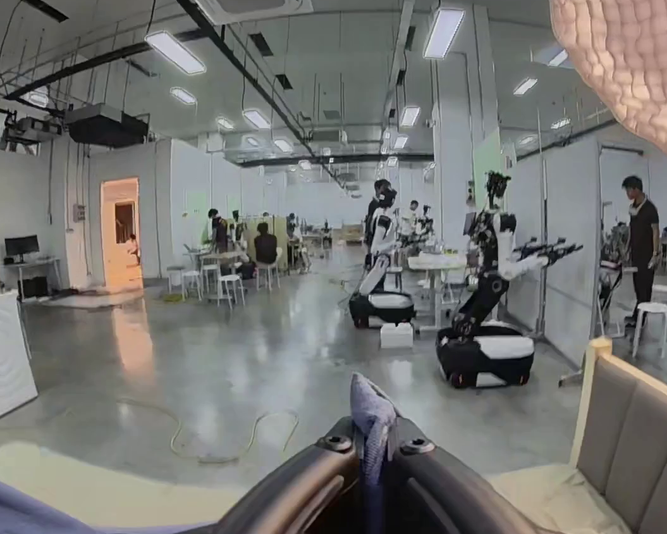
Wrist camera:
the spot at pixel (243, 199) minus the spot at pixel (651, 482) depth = 6.9 m.
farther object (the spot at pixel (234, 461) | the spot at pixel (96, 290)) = The spot at pixel (96, 290).
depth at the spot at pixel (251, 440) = 1.9 m.
